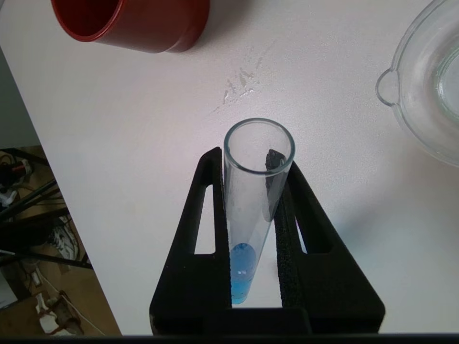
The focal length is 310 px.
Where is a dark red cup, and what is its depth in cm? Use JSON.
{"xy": [146, 25], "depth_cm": 20.5}
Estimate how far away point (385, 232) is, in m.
0.204
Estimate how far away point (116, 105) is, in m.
0.331
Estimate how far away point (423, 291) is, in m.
0.197
